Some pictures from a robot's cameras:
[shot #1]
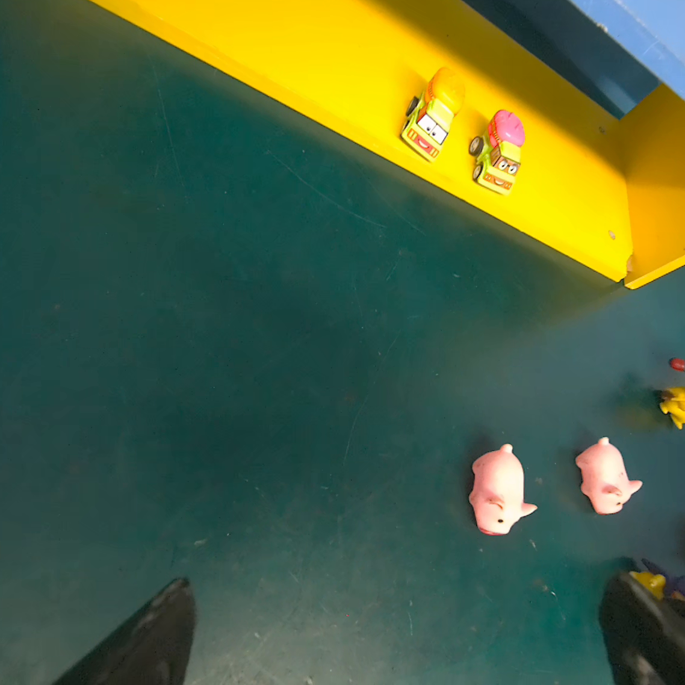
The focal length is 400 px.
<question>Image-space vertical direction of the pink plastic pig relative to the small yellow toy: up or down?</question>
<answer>down</answer>
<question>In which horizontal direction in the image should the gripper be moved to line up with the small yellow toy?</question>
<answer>right</answer>
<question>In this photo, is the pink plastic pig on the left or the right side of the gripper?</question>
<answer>right</answer>
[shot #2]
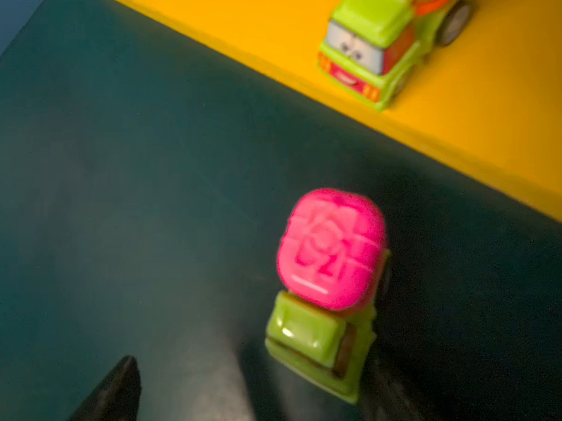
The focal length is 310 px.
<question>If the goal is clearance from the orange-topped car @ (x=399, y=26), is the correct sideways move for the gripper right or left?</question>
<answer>left</answer>
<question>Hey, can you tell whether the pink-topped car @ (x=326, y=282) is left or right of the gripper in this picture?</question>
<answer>right</answer>
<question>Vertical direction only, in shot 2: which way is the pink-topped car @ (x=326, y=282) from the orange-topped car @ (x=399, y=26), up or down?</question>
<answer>down</answer>
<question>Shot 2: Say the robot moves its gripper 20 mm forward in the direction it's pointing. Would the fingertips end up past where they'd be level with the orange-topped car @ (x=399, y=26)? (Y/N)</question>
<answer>N</answer>
